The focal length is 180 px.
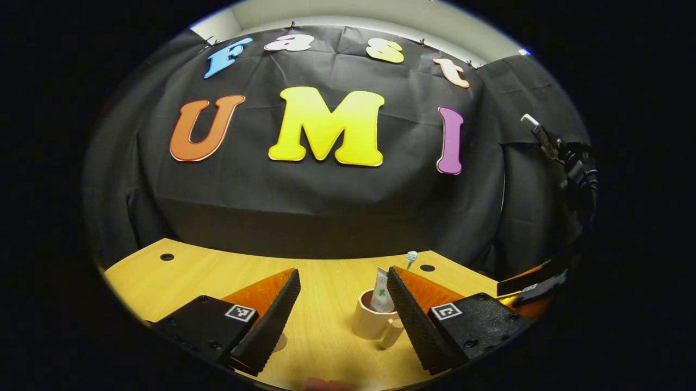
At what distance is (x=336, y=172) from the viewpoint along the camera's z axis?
19.52 inches

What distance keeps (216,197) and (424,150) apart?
2.279 ft

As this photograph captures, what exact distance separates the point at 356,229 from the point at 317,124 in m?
0.388

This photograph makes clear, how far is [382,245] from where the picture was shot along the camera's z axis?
0.548 m

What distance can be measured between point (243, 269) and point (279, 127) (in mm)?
463

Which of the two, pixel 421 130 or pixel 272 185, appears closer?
pixel 272 185

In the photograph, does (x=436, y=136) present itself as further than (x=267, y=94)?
Yes

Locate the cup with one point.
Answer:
(370, 323)

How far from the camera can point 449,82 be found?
1.818ft

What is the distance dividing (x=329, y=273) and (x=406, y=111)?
0.650 metres

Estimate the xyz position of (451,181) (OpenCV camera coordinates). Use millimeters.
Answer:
(422, -77, 605)

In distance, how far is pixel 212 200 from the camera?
1.242ft

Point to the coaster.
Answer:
[280, 342]

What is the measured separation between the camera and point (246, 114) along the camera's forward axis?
0.426 metres

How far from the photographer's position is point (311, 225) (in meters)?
0.466

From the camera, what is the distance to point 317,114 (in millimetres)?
482

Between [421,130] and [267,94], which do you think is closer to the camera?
[267,94]

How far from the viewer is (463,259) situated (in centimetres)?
69.4

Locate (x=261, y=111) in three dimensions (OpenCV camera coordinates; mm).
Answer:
(-279, -319, 439)
